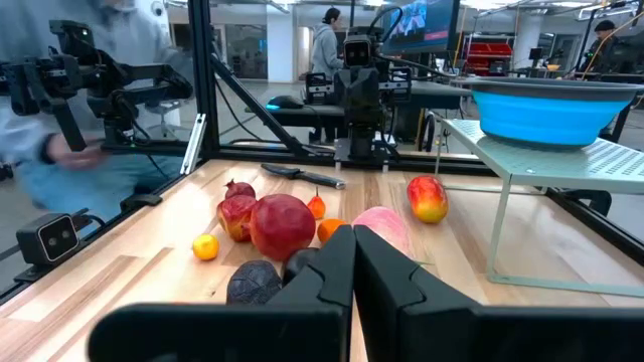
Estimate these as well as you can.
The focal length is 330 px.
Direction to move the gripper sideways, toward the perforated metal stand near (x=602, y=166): right.
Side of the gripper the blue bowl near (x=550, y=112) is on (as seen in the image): right
